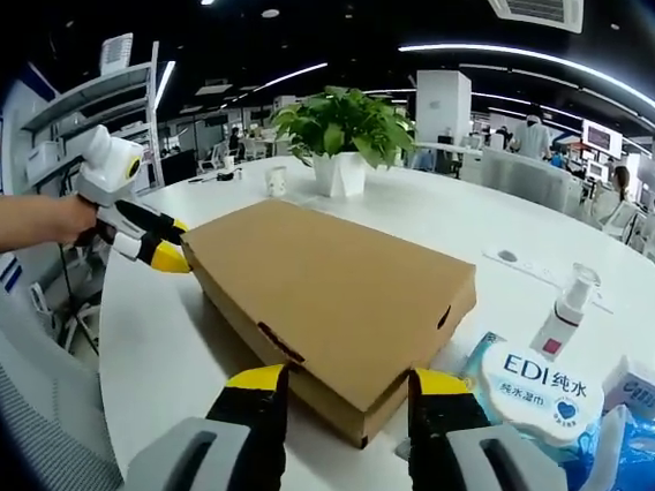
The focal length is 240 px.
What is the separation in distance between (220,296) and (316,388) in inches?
4.20

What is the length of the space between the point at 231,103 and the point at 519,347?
23.922 feet

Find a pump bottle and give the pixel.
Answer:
(565, 302)

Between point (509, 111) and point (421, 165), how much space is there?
133.47 inches

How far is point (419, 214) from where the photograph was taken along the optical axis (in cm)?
52.9

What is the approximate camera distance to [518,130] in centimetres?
178.8

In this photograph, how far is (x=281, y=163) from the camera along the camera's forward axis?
1396mm

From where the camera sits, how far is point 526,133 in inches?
65.48

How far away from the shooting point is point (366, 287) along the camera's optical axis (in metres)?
0.148

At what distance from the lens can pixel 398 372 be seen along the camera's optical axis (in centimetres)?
9.6

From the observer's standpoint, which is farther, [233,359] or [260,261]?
[233,359]

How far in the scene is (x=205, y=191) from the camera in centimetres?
88.4

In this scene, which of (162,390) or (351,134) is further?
(351,134)

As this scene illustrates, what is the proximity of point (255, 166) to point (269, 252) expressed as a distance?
1.297m

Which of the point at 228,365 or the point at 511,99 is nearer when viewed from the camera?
the point at 228,365

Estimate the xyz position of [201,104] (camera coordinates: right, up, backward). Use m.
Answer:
(-3.432, 3.767, -5.067)

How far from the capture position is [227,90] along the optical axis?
4973 millimetres

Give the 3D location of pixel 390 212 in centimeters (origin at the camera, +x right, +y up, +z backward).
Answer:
(14.4, 7.7, -54.7)
